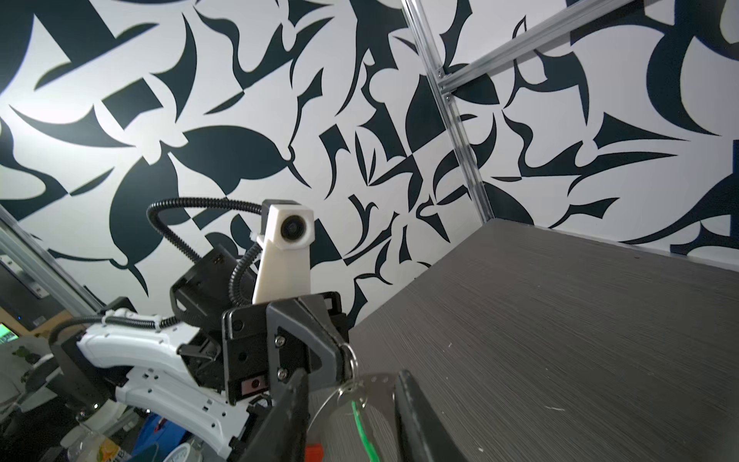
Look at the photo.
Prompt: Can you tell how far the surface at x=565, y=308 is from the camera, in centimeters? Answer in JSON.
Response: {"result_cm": 46.4}

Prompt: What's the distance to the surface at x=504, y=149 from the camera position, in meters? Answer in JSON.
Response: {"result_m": 0.674}

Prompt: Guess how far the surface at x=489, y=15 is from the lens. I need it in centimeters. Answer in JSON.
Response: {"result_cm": 53.5}

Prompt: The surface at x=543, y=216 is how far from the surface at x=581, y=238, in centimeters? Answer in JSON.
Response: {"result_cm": 11.6}

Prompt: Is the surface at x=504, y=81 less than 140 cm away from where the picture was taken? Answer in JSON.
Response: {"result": true}

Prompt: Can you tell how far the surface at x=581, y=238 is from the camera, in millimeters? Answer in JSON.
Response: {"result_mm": 572}

